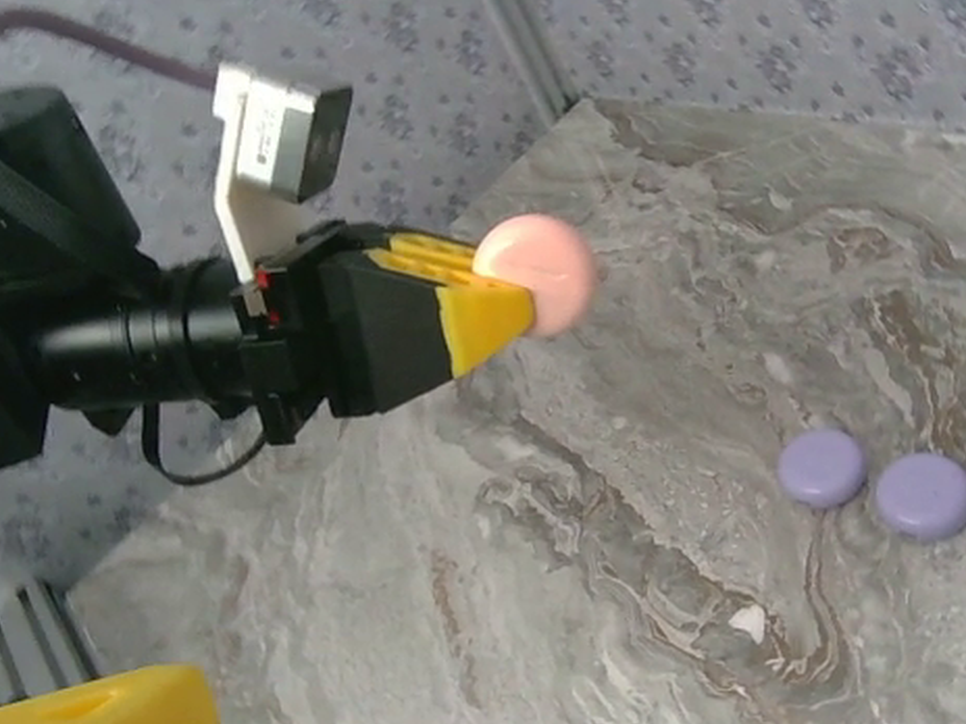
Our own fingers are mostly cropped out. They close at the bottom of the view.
* **the pale pink puck distance (gripper tips) (cm):** 23.7
